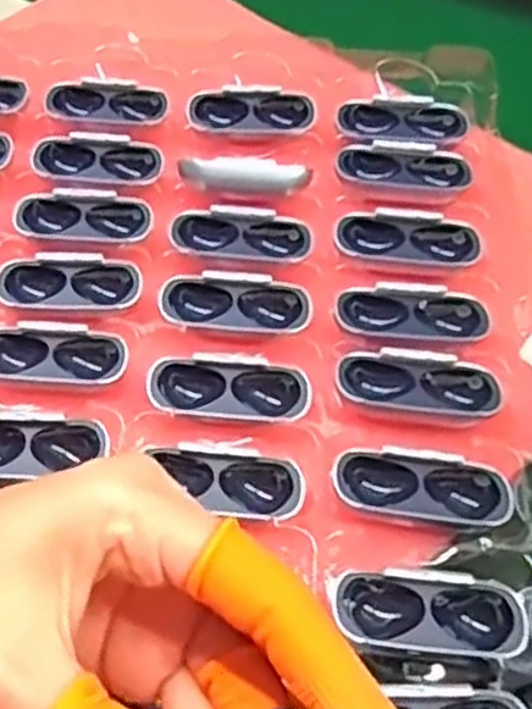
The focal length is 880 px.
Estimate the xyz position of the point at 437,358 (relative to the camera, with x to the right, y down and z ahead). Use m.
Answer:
(0.063, 0.001, 0.345)

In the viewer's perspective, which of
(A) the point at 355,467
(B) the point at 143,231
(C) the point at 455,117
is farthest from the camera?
(C) the point at 455,117

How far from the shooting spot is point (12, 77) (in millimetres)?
413

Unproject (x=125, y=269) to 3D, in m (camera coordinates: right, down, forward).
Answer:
(-0.059, -0.036, 0.359)

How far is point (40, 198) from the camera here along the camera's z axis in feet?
1.233

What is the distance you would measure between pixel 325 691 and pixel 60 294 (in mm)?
217

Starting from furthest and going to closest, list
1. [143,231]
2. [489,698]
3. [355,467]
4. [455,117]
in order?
[455,117]
[143,231]
[355,467]
[489,698]

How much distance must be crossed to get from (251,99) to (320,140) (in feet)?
0.135

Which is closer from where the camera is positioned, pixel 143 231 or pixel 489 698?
pixel 489 698

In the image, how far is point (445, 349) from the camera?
1.151 feet

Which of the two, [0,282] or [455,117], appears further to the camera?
[455,117]

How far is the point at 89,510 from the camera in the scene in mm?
188

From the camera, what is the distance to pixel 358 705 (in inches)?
7.15

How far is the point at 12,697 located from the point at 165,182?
0.843 feet

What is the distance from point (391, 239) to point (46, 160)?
0.521 feet

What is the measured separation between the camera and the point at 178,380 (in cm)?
33.6

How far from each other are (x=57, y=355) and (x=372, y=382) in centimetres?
12.2

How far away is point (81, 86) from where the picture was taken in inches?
16.23

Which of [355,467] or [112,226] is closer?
[355,467]

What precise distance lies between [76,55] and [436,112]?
17.7cm

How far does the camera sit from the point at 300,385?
339 mm

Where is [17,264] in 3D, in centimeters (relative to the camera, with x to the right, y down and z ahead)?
(-10.4, -3.8, 35.5)

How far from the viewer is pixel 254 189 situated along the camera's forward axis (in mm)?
385
